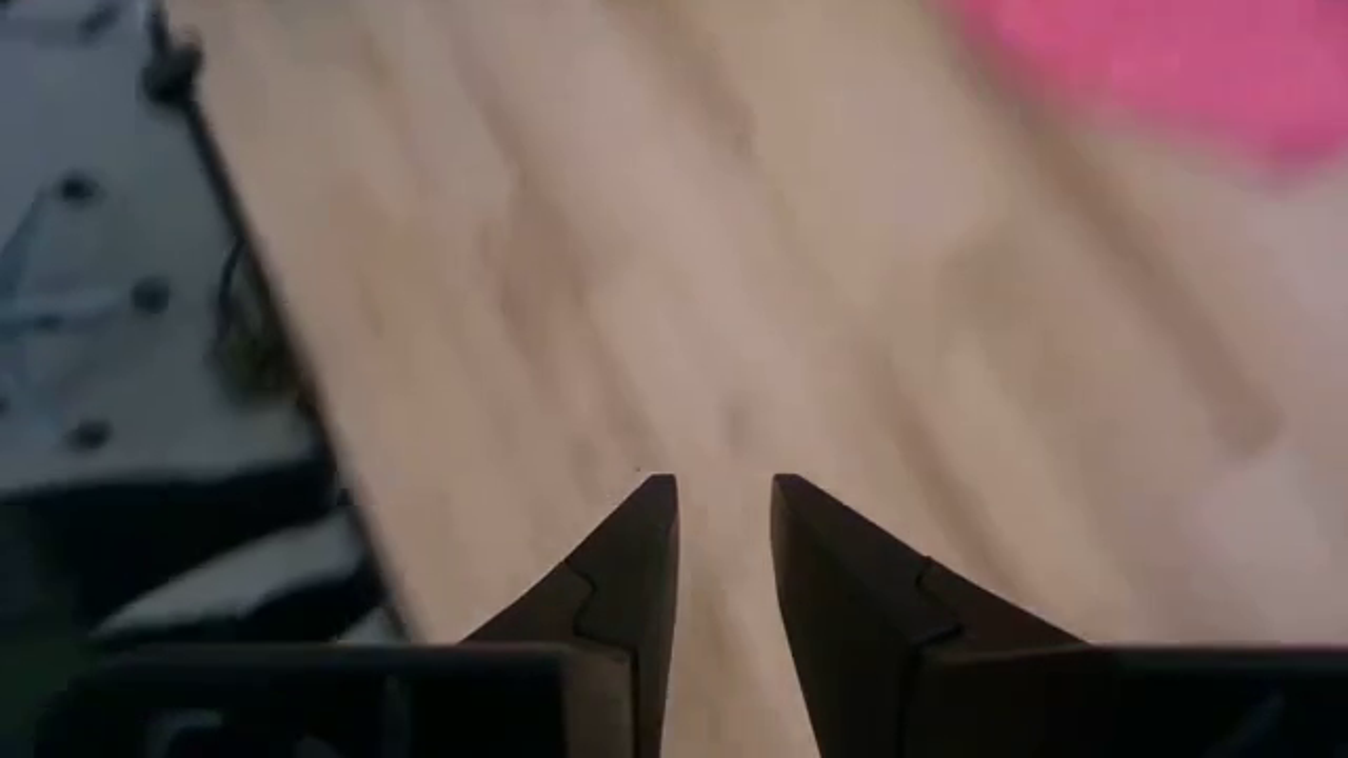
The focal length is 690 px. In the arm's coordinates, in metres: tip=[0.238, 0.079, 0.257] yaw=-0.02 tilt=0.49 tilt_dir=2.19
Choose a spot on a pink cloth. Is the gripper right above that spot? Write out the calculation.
Pink cloth: at (1228, 66)
Where the gripper would land: (843, 433)
Error right in the picture ≈ 0.178 m
Error up in the picture ≈ 0.175 m
Picture right, in the arm's axes = (cos(yaw), sin(yaw)) = (cos(-0.02), sin(-0.02)) = (1.000, -0.020)
Picture up, in the arm's axes = (-sin(yaw), cos(yaw)) = (0.020, 1.000)
Move = error right × picture right + error up × picture up = 0.178 × (1.000, -0.020) + 0.175 × (0.020, 1.000) = (0.181, 0.171) m
New position = tip + move = (0.238, 0.079) + (0.181, 0.171) = (0.419, 0.250) m
Distance to move = √(0.181² + 0.171²) = 0.249 m
Lined up (within 0.02 m)? 0.249 ≥ 0.02, so no
